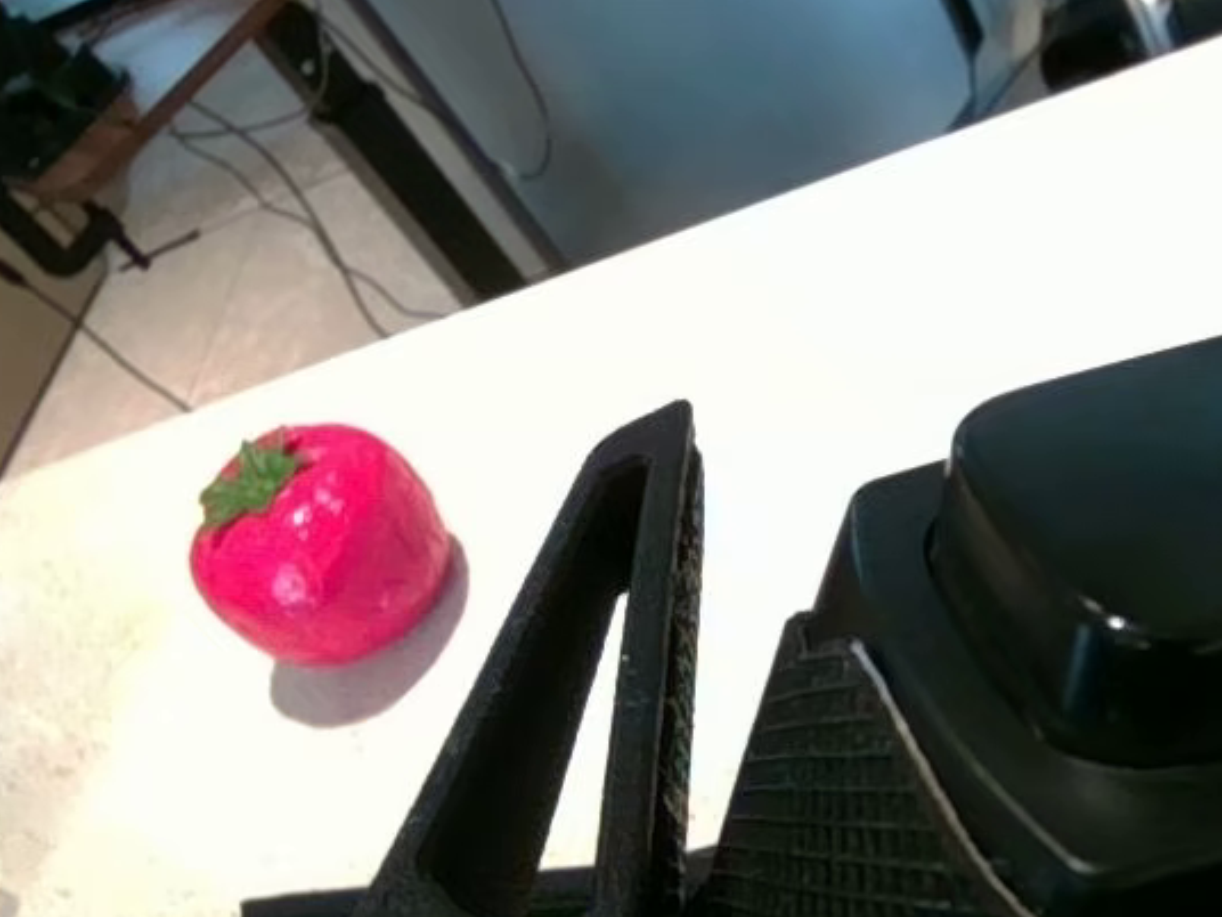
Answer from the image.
**Question:** How much is the width of the red strawberry toy @ <318, 548>?
(1) 1.8 cm
(2) 8.0 cm
(3) 16.6 cm
(4) 3.8 cm
**Answer:** 2

